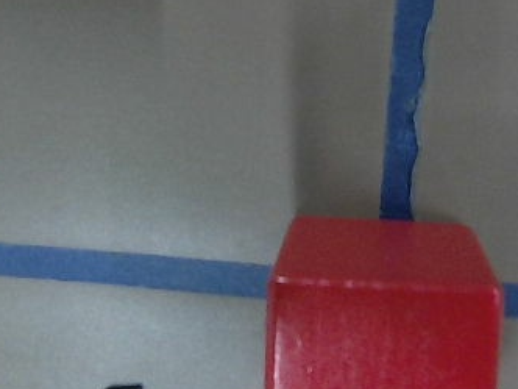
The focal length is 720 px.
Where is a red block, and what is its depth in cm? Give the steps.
Location: (386, 306)
Edges: (267, 352), (496, 364)
Apparent size = √((496 − 267)² + (364 − 352)²) = 229 px
True size ≈ 4.9 cm
Depth = focal length × true size / apparent size = 720 × 4.9 / 229 = 15.4 cm
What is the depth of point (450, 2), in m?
0.185
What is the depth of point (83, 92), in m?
0.198
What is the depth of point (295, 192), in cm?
19.7
